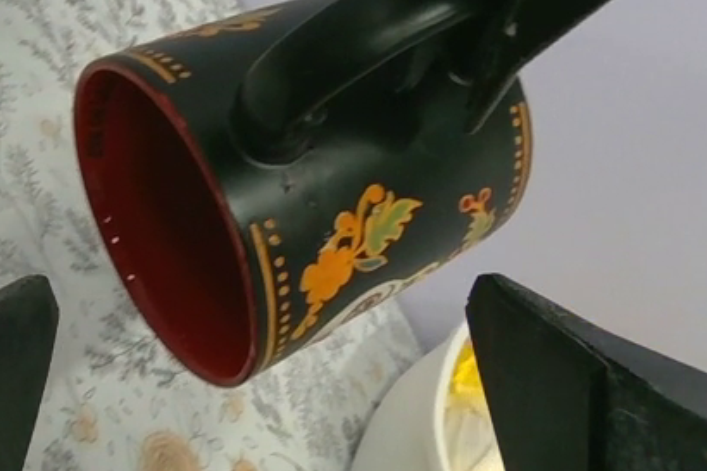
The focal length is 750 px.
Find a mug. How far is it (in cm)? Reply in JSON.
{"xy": [295, 182], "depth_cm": 18.5}
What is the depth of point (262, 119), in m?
0.167
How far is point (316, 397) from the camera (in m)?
0.471
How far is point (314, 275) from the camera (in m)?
0.193
